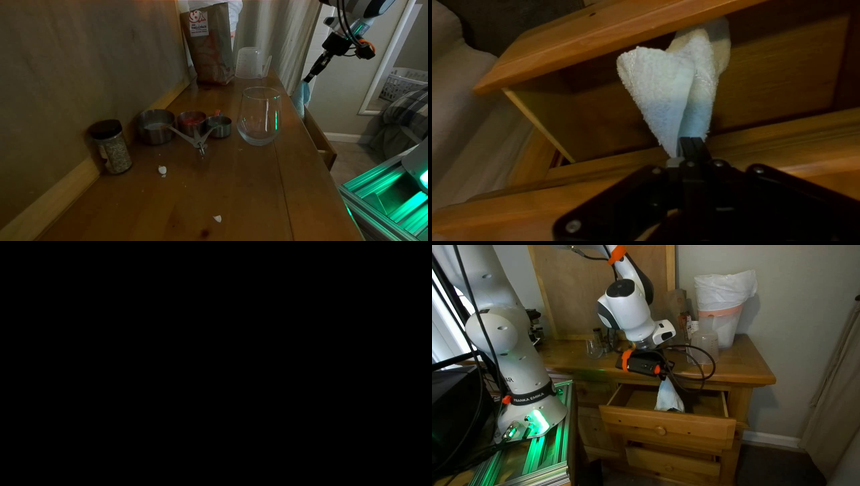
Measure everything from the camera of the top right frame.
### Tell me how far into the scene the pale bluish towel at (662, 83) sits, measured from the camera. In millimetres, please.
It's roughly 182 millimetres from the lens.

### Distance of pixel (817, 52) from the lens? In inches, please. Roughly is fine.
15 inches.

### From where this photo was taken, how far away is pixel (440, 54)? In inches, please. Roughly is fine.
Maybe 33 inches.

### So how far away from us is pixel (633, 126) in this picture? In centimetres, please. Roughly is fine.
Roughly 52 centimetres.

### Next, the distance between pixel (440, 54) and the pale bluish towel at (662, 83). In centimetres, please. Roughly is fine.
Approximately 100 centimetres.

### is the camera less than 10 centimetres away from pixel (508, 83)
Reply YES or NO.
NO

